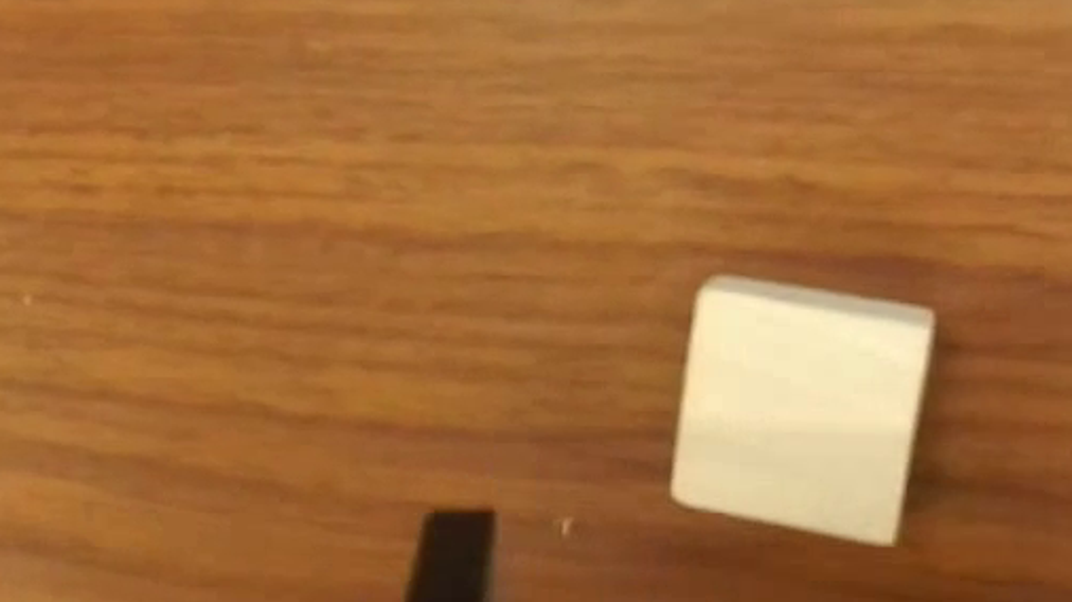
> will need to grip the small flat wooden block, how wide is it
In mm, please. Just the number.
33
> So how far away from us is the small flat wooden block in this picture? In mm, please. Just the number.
215
